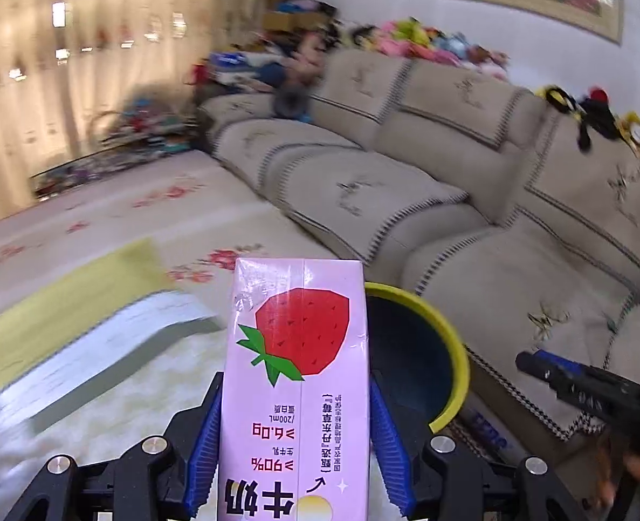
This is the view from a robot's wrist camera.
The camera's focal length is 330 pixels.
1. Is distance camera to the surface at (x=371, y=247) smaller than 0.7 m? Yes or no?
no
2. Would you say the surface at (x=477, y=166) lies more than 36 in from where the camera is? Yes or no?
yes
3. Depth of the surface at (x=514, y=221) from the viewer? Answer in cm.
approx. 111.8 cm
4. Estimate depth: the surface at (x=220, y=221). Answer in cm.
approx. 145.4 cm
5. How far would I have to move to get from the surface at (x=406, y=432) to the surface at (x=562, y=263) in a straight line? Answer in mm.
approx. 1223 mm
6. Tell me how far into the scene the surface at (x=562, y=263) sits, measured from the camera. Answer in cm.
approx. 95.6 cm
